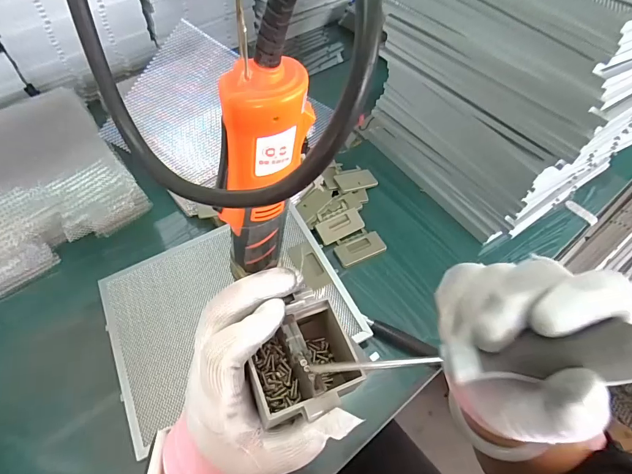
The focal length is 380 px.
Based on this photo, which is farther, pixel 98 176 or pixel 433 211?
pixel 433 211

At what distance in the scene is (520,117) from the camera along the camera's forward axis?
1.600 ft

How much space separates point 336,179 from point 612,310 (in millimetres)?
584

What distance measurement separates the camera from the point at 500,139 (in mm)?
544

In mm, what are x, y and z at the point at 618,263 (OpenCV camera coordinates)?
(672, 58, 845)

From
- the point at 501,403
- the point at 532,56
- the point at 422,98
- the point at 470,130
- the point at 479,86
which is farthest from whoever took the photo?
the point at 422,98

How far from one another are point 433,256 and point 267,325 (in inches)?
26.49

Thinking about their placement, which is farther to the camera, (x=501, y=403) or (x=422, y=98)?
(x=422, y=98)

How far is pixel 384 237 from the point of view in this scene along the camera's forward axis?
3.042ft

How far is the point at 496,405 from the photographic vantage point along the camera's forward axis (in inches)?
7.98

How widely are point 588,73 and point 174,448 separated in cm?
50.7

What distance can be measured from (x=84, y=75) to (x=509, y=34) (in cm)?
84.6

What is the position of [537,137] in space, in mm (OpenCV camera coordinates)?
(280, -126, 480)

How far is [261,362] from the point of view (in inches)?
9.30

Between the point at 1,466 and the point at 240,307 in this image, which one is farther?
the point at 1,466

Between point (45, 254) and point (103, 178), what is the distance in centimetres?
18.5

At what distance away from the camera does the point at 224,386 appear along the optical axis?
20.3cm

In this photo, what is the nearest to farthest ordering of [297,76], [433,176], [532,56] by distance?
[297,76] → [532,56] → [433,176]

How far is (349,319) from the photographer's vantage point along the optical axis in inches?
22.03

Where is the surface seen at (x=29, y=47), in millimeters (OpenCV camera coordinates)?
(-556, -368, 738)

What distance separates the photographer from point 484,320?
0.18 metres

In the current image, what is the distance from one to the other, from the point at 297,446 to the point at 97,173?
1.721 ft

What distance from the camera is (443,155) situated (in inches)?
26.38
